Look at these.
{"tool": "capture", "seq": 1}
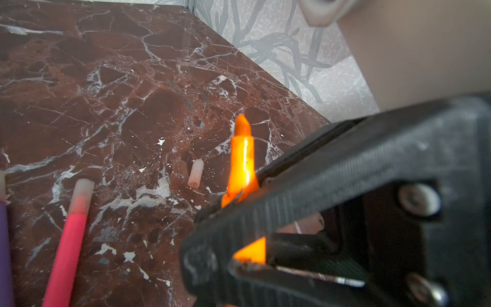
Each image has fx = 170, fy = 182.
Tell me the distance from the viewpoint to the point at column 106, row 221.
The camera is 182 mm from the point at column 106, row 221.

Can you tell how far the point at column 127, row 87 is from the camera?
Looks like 295 mm.

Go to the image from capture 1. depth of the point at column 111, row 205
I'd estimate 191 mm.

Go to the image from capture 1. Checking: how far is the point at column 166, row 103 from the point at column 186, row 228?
The distance is about 207 mm.

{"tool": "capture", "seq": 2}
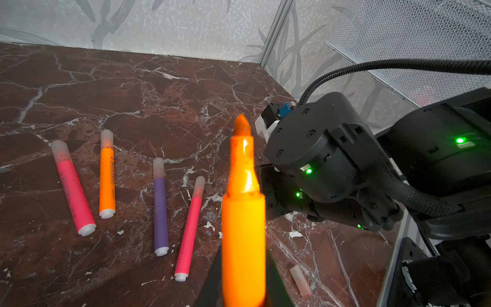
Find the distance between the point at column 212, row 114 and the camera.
I'd estimate 418 mm.

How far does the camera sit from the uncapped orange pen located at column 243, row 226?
Around 57 mm.

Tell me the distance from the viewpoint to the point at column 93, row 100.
311 mm, roughly.

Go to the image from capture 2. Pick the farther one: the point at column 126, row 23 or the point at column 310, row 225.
The point at column 126, row 23, I'd say.

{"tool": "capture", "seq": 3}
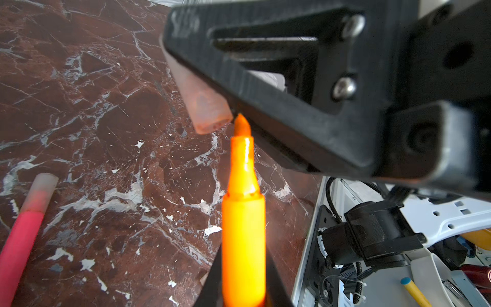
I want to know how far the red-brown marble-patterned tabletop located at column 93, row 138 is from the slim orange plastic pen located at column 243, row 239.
Straight line: 258 mm.

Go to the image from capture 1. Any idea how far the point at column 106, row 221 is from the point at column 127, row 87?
That's roughly 213 mm.

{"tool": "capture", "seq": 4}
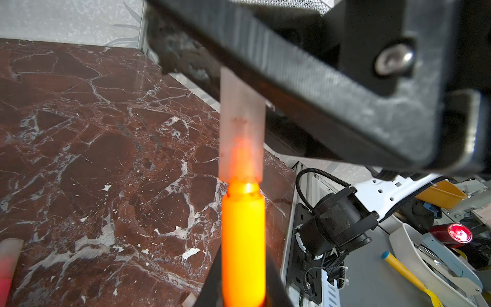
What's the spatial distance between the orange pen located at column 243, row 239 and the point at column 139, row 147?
Best guess: 354 mm.

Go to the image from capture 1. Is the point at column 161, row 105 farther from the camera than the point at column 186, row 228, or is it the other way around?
The farther one is the point at column 161, row 105.

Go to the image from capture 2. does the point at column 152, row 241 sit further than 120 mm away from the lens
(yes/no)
Yes

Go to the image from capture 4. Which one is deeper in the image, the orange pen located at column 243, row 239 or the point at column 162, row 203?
The point at column 162, row 203 is farther.

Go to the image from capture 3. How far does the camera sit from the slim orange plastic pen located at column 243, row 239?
Roughly 56 mm from the viewpoint.

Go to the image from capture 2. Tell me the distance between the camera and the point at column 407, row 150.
Close to 140 mm.

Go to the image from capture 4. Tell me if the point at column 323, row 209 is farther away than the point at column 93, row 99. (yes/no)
No

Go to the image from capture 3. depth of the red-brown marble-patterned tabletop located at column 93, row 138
It's 220 mm away.

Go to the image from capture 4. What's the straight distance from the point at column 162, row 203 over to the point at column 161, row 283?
Roughly 107 mm.

